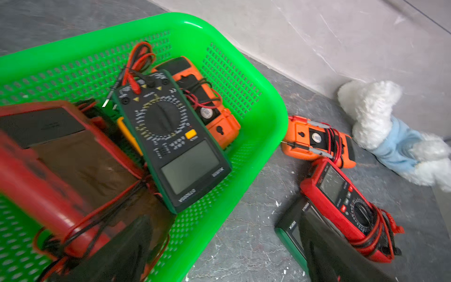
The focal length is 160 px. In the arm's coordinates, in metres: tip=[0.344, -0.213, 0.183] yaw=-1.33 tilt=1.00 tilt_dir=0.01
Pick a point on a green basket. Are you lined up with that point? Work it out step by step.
Green basket: at (69, 69)
Spot straight below the gripper: (200, 224)
Gap right in the image ≈ -0.170 m
Gap up in the image ≈ 0.156 m
Image right, in the arm's axes = (cos(yaw), sin(yaw)) = (cos(-1.33), sin(-1.33)) = (0.238, -0.971)
Image up, in the arm's axes = (-sin(yaw), cos(yaw)) = (0.971, 0.238)
Move = gap right × image right + gap up × image up = -0.170 × (0.238, -0.971) + 0.156 × (0.971, 0.238) = (0.111, 0.202) m
New position = tip + move = (0.344, -0.213) + (0.111, 0.202) = (0.455, -0.011) m
Distance to move = √(0.111² + 0.202²) = 0.230 m
Lined up (within 0.02 m)? 0.230 ≥ 0.02, so no
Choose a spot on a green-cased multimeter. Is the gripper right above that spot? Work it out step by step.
Green-cased multimeter: at (188, 163)
Spot straight below the gripper: (200, 224)
Gap right in the image ≈ -0.016 m
Gap up in the image ≈ 0.061 m
Image right, in the arm's axes = (cos(yaw), sin(yaw)) = (cos(-1.33), sin(-1.33)) = (0.238, -0.971)
Image up, in the arm's axes = (-sin(yaw), cos(yaw)) = (0.971, 0.238)
Move = gap right × image right + gap up × image up = -0.016 × (0.238, -0.971) + 0.061 × (0.971, 0.238) = (0.055, 0.030) m
New position = tip + move = (0.344, -0.213) + (0.055, 0.030) = (0.399, -0.183) m
Distance to move = √(0.055² + 0.030²) = 0.063 m
Lined up (within 0.02 m)? 0.063 ≥ 0.02, so no
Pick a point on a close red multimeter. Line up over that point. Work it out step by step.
Close red multimeter: at (368, 229)
Spot straight below the gripper: (200, 224)
Gap right in the image ≈ 0.299 m
Gap up in the image ≈ -0.010 m
Image right, in the arm's axes = (cos(yaw), sin(yaw)) = (cos(-1.33), sin(-1.33)) = (0.238, -0.971)
Image up, in the arm's axes = (-sin(yaw), cos(yaw)) = (0.971, 0.238)
Move = gap right × image right + gap up × image up = 0.299 × (0.238, -0.971) + (-0.010) × (0.971, 0.238) = (0.061, -0.293) m
New position = tip + move = (0.344, -0.213) + (0.061, -0.293) = (0.405, -0.506) m
Distance to move = √(0.061² + (-0.293)²) = 0.299 m
Lined up before moving (within 0.02 m)? 0.299 ≥ 0.02, so no
